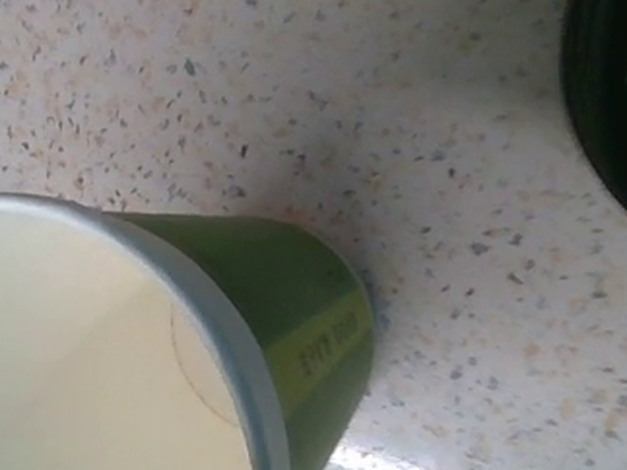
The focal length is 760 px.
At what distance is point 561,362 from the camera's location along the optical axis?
0.195 meters

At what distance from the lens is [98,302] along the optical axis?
0.183 m

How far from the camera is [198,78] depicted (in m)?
0.221

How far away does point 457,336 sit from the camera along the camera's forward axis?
203mm

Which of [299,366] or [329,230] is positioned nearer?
[299,366]

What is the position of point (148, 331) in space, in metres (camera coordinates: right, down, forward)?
(-0.044, 0.026, 0.206)

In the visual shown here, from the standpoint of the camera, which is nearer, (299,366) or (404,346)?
(299,366)

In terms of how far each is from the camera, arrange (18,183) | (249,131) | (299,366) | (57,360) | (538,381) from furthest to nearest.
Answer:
(18,183), (249,131), (538,381), (57,360), (299,366)

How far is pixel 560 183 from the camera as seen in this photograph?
191 mm

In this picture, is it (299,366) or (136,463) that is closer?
(299,366)

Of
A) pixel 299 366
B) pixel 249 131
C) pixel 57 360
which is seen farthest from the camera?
pixel 249 131

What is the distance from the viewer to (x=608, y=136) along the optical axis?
0.128 metres

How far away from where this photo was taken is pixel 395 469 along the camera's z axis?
0.698ft

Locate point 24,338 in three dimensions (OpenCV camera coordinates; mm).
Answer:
(-63, 22, 166)

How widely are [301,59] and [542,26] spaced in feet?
0.211

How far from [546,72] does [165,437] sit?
0.134 metres

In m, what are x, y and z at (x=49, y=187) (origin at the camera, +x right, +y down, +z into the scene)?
(-0.084, -0.015, 0.242)

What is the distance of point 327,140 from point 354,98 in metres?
0.014

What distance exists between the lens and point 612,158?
12.9 centimetres

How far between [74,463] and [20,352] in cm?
2.9

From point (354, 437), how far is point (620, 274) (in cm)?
8.5

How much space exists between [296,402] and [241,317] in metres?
0.019

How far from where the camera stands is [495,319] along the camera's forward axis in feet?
0.654
